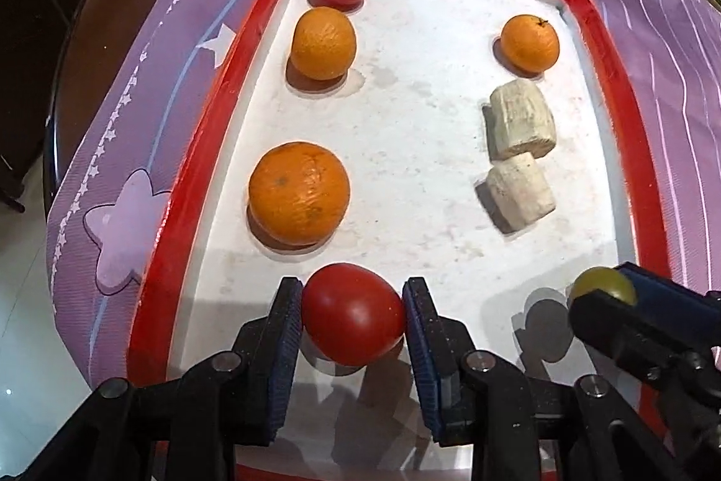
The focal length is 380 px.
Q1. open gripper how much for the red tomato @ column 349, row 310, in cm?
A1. 2.9

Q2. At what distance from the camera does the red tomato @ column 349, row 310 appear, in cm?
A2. 10.6

